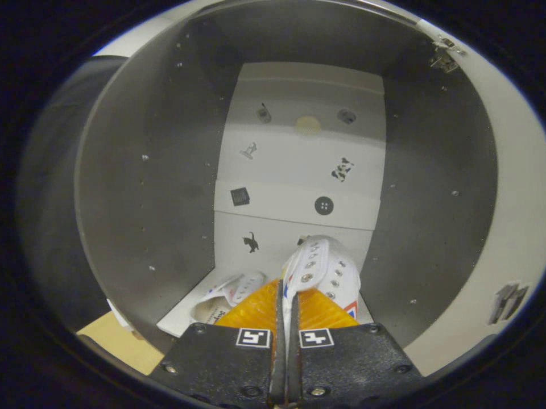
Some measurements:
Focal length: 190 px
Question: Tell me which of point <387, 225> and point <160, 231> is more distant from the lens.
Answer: point <387, 225>

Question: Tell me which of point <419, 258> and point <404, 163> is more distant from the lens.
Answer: point <404, 163>

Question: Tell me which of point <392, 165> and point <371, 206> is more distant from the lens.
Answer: point <371, 206>

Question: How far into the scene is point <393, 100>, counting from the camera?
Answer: about 10.4 inches

